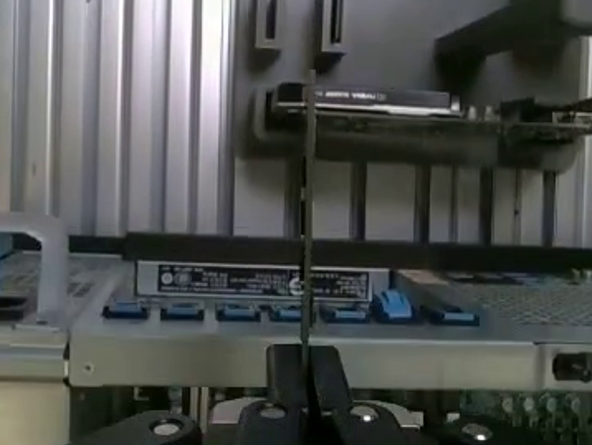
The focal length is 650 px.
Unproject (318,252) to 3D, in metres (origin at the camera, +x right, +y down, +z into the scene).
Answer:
(0.012, 0.016, 0.371)

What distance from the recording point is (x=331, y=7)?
0.356m

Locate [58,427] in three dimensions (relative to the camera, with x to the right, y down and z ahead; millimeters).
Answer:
(-79, 68, 214)

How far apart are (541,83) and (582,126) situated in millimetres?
90

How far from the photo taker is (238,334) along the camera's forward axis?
217 millimetres

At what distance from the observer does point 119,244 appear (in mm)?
366

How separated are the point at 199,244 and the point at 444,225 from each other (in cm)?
14.8

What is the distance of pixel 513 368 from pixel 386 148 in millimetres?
175

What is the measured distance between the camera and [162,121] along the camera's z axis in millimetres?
371

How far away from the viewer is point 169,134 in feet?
1.221

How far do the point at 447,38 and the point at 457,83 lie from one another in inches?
1.17

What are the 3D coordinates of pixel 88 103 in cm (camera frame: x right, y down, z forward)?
(-12.0, -6.9, 36.4)

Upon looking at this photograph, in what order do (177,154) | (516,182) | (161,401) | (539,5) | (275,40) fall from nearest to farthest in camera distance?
1. (539,5)
2. (161,401)
3. (275,40)
4. (177,154)
5. (516,182)

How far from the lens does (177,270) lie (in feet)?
1.183

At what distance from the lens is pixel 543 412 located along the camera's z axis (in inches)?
15.75

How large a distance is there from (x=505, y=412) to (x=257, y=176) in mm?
200

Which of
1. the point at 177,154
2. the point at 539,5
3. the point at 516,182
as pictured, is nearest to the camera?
the point at 539,5

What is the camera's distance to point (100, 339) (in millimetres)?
209

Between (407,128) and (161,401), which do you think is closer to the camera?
(161,401)

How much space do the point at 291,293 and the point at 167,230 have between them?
80 millimetres

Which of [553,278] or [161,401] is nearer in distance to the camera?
[161,401]

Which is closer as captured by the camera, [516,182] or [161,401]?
[161,401]

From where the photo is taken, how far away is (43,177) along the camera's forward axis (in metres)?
0.363
